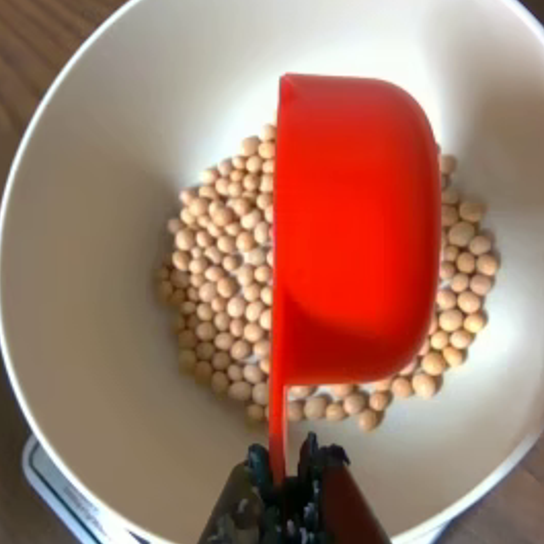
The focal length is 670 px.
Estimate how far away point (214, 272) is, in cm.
23.6
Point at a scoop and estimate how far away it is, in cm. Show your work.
Position in the image: (356, 198)
Opposite edges: (273, 278), (436, 282)
Span in the image = √((436 - 273)² + (282 - 278)²) = 163 px
Physical span ≈ 2.6 cm
Distance from the camera = focal length × physical span / span in the image = 670 × 2.6 / 163 = 10.7 cm
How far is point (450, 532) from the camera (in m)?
0.24
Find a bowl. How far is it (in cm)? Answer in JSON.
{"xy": [352, 3], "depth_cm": 19.3}
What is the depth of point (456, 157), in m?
0.22
